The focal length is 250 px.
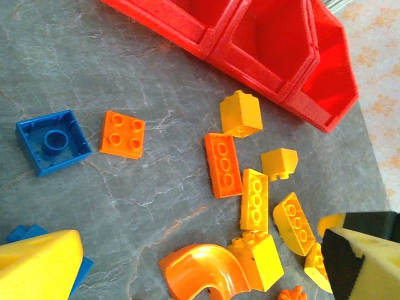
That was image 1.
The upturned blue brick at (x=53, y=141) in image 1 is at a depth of 16 cm.
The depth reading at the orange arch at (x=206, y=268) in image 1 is 20 cm.
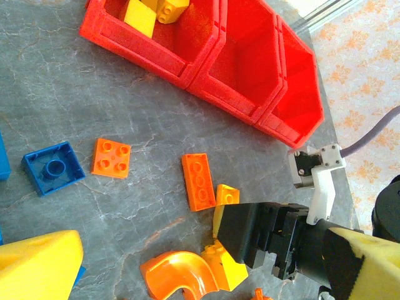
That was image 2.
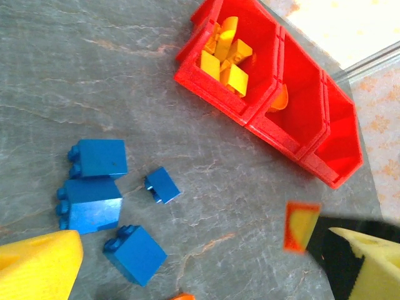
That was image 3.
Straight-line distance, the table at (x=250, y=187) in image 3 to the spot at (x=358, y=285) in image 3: 29 cm.
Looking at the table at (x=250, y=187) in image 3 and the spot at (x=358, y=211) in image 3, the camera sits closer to the table at (x=250, y=187) in image 3.
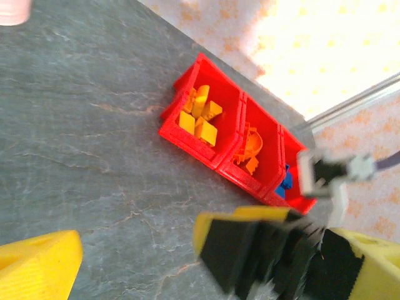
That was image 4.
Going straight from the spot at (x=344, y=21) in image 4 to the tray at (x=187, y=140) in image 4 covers 54 cm.
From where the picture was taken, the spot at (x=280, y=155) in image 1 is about 28 cm away.
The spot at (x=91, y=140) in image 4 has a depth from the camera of 33 cm.
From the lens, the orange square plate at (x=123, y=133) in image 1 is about 19 cm away.
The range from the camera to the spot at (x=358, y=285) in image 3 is 7 cm.
